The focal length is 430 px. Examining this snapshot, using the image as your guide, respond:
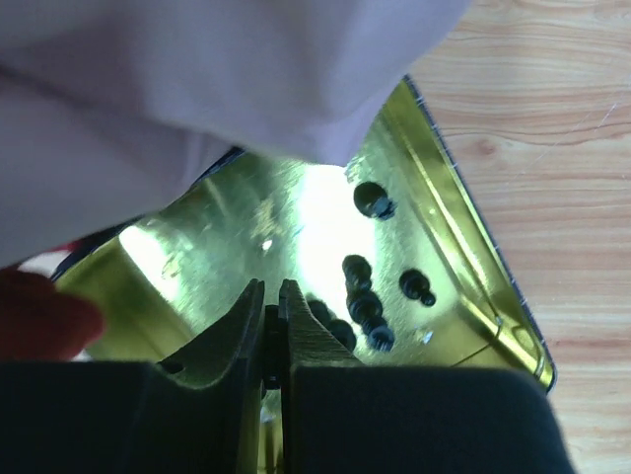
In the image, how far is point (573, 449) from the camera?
0.921 feet

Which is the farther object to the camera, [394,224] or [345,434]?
[394,224]

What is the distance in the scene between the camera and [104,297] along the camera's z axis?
0.216m

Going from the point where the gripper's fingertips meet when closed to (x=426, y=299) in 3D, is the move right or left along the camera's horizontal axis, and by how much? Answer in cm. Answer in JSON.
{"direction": "right", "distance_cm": 6.9}

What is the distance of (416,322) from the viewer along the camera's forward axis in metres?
0.242

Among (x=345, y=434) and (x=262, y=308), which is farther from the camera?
(x=262, y=308)

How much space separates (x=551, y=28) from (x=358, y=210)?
0.425 feet

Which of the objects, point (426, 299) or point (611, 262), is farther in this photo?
point (611, 262)

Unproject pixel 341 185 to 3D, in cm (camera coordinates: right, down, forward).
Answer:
(1.3, -2.6, 21.7)

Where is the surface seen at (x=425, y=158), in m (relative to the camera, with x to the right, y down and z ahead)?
(0.053, -0.038, 0.210)

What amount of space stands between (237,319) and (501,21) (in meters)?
0.197

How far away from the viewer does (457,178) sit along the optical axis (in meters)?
0.174

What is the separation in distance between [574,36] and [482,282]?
132 mm

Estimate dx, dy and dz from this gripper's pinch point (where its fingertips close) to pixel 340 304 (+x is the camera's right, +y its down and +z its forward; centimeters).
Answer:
(2.8, 1.8, 8.6)

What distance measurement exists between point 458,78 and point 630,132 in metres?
0.099

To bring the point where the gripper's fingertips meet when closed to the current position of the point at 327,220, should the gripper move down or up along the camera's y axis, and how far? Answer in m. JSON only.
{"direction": "up", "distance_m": 0.027}

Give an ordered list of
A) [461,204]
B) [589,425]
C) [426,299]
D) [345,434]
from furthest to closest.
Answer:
[589,425], [426,299], [461,204], [345,434]

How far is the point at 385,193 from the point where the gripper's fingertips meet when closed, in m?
0.079

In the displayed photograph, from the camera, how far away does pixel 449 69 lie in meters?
0.212

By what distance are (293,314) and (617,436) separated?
28.6cm

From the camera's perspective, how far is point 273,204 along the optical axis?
0.216 m

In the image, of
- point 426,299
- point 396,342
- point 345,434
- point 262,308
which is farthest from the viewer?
point 396,342

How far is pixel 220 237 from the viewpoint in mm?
217

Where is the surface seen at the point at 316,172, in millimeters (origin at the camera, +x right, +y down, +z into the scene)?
(0, -32, 214)

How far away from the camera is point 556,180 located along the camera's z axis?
0.233 meters

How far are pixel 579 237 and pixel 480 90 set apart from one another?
0.101m

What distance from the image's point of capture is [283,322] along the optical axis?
0.104 meters
